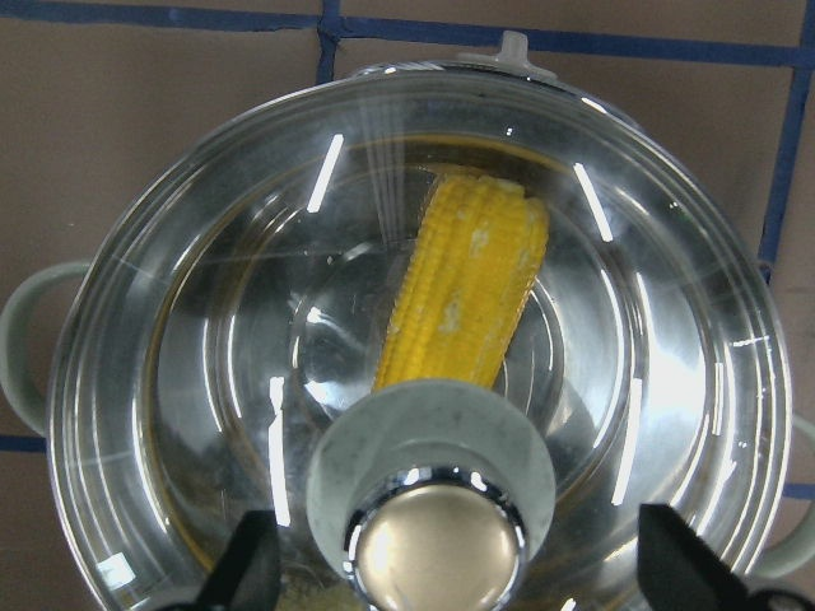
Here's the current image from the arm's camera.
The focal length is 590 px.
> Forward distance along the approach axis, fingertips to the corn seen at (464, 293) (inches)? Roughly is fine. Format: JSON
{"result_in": 3}
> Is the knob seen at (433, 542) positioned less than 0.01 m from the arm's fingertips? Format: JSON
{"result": false}
